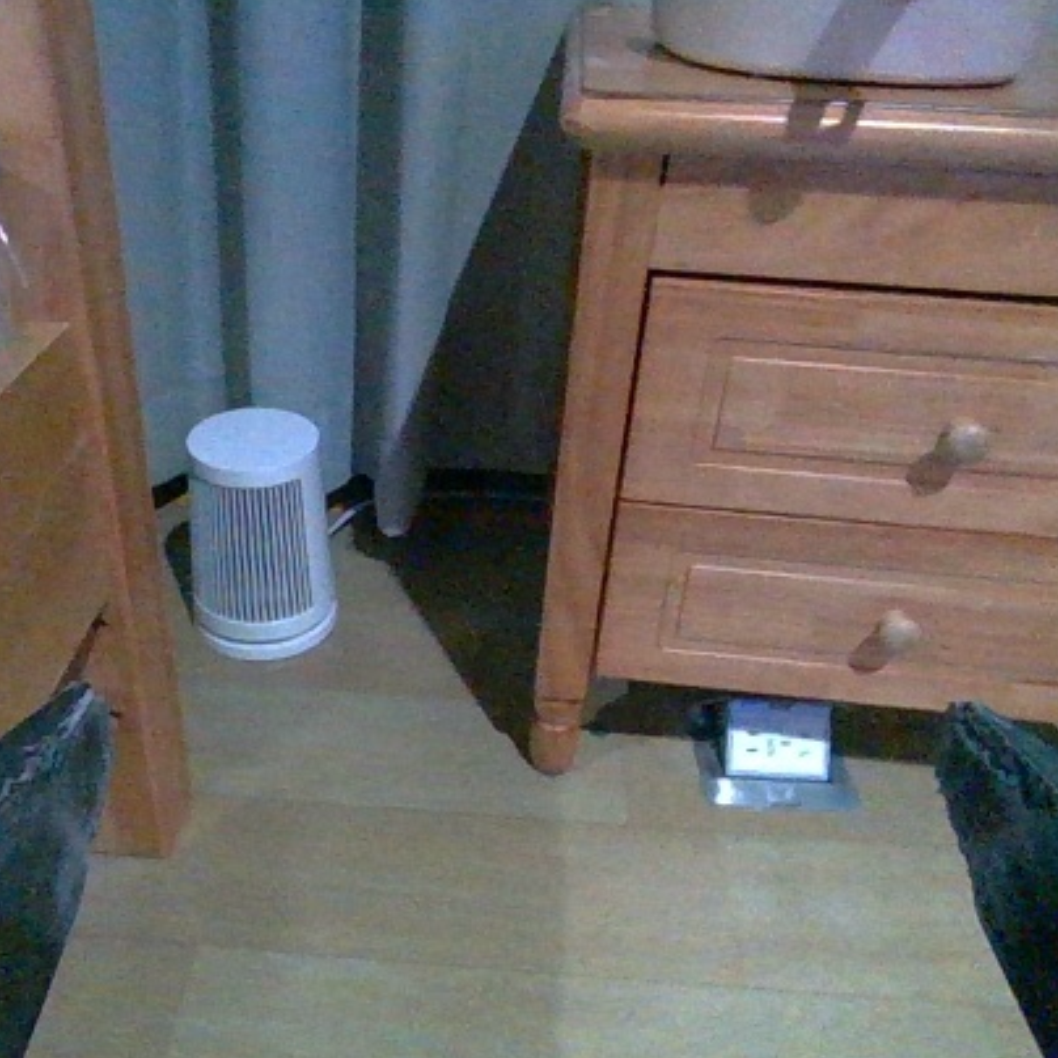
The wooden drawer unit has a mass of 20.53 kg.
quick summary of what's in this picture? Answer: A room corner with a wooden drawer unit, a curtain, a white cylindrical appliance and an open metal floor box on a wood-look floor, with dark gripper fingers at the sides.
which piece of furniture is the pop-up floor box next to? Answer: The wooden drawer unit
Roughly how far is the small grey floor socket near (x=779, y=747) from the white cylindrical appliance near (x=255, y=532) in the actual scene? No need to be exact. Write numbers in words. Answer: forty-five centimetres
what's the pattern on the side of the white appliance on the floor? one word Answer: Slats
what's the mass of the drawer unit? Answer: The drawer unit has a mass of 20.53 kg.
